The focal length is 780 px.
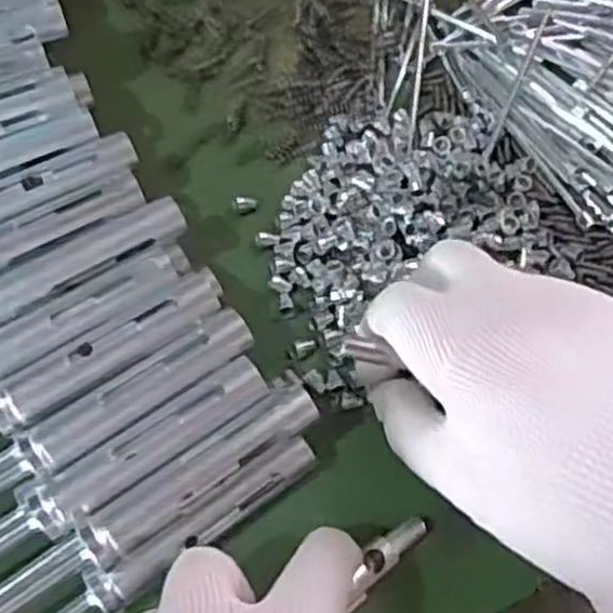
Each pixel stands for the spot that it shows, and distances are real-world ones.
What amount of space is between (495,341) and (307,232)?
0.120 meters

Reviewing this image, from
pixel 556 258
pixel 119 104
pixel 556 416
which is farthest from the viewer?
pixel 119 104

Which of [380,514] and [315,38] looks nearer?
[380,514]

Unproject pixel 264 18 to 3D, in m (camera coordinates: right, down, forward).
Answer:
(-0.020, -0.137, 0.370)

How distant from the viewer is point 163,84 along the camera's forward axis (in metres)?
0.360

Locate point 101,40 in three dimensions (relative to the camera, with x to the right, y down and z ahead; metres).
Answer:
(-0.095, -0.124, 0.365)

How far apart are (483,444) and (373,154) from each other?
0.512 feet

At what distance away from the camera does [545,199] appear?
13.11 inches

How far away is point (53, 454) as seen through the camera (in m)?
0.269

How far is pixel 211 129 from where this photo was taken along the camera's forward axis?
35.3 cm

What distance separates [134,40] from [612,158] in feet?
0.738

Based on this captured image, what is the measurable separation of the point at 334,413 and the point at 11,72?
186 millimetres

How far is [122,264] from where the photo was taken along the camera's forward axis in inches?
11.83

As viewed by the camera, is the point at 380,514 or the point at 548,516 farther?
the point at 380,514

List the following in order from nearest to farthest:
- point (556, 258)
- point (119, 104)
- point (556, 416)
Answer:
point (556, 416)
point (556, 258)
point (119, 104)

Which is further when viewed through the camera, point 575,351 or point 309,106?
point 309,106

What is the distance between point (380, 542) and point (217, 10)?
0.252 metres

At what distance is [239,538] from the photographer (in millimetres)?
283

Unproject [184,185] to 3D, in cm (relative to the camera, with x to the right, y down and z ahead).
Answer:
(-5.3, -5.3, 34.3)

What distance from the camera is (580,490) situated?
21.5 centimetres

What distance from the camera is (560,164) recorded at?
340 mm

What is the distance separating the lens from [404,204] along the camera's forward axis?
1.085 feet

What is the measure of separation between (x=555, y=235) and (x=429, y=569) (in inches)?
5.73
